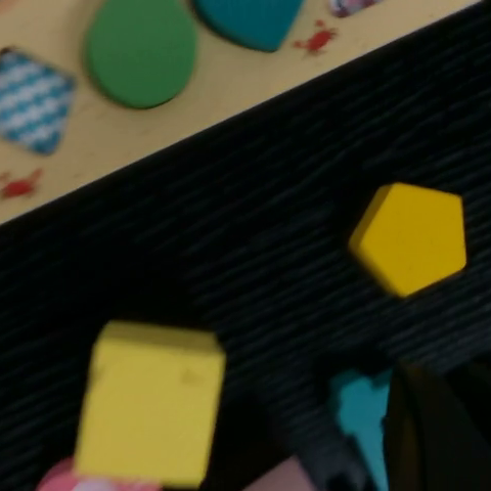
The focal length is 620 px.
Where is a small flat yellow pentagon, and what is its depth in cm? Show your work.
Pixel: (408, 236)
Edge pixels: (354, 229), (466, 254)
Size in pixels = sqrt((466 - 354)^2 + (254 - 229)^2) = 115 px
Physical size: about 3.6 cm
Distance from the camera = focal length * physical size / size in pixels = 620 * 3.6 / 115 = 19.4 cm
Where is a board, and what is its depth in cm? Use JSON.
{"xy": [137, 142], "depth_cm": 22.5}
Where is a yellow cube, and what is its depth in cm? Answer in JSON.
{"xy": [149, 403], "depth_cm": 18.7}
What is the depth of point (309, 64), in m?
0.231
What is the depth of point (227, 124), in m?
0.227
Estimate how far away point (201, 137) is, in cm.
22.5
